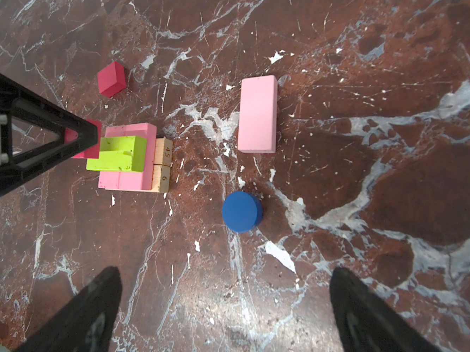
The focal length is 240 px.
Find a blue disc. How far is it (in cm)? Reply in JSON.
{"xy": [242, 208], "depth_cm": 19.0}
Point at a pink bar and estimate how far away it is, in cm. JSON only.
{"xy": [258, 88], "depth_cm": 20.4}
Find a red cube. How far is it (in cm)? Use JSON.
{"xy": [112, 75], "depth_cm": 29.1}
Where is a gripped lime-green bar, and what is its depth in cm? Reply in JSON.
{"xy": [122, 150], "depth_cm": 21.7}
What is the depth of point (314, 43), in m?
0.206
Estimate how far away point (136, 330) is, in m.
0.226
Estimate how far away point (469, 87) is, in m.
0.156
